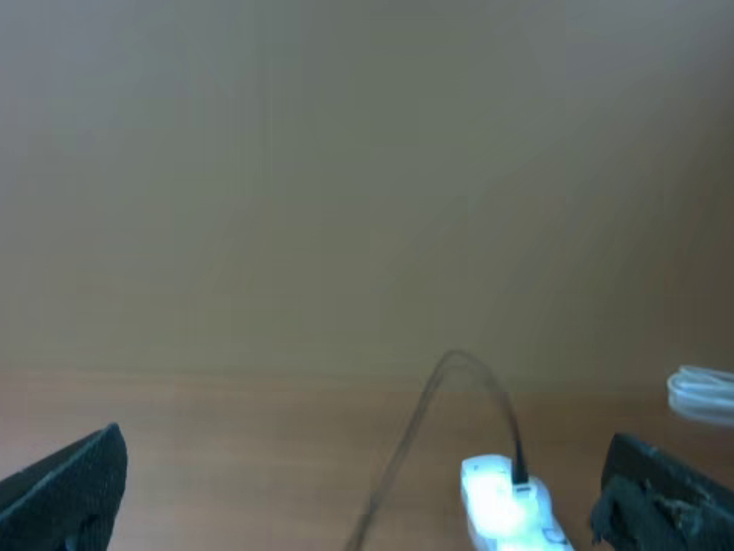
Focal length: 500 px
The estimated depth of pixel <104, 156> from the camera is 64 centimeters.
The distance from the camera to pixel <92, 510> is 8 centimeters.
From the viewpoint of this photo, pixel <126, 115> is 62 centimeters away.
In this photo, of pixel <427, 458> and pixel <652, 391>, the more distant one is pixel <652, 391>.
